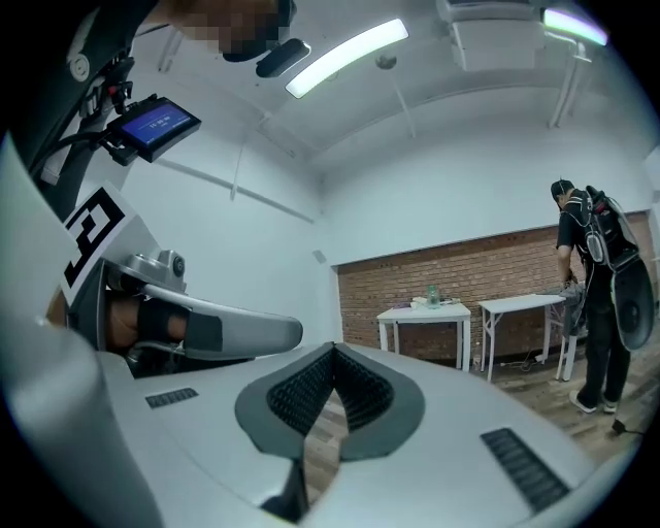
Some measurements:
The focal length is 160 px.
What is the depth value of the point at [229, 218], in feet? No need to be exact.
The point at [229, 218] sits about 4 feet away.
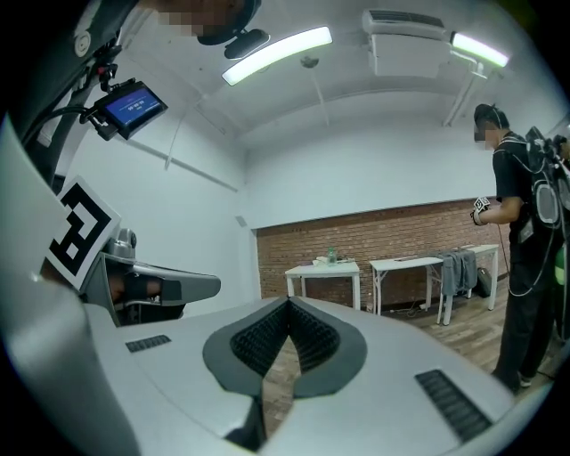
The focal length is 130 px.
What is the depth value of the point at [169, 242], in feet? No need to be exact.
The point at [169, 242] sits about 4 feet away.
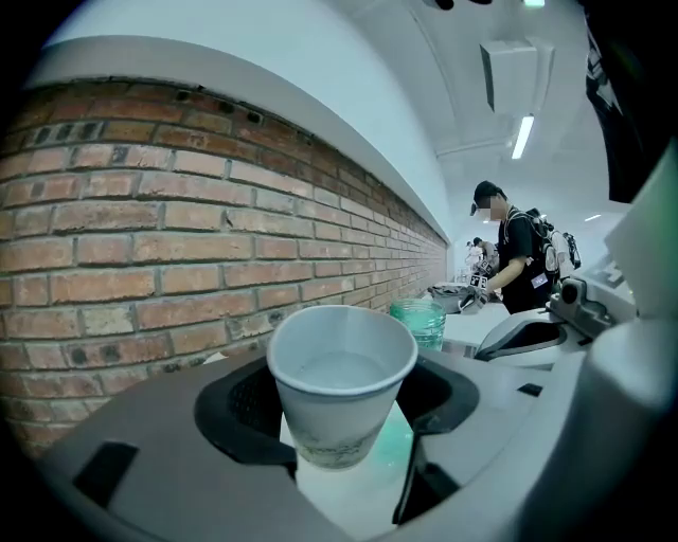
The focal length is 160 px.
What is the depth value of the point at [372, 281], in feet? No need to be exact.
The point at [372, 281] sits about 2 feet away.
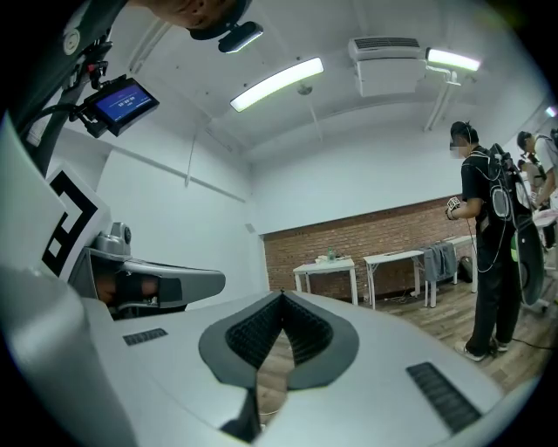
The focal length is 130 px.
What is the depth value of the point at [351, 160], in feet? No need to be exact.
The point at [351, 160] sits about 7 feet away.
